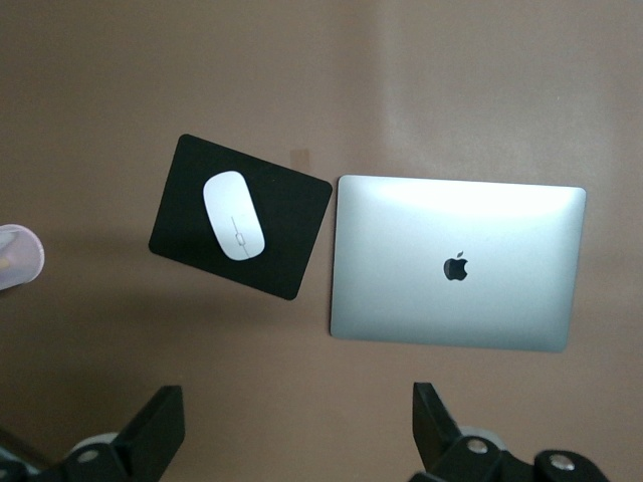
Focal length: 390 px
Centering the tool tip on the apple logo @ x=454, y=266 calls for a sideways translation of 17 cm right.
Projected onto the approach axis, the distance from the fingertips to the apple logo @ x=454, y=266 comes to 33 cm.
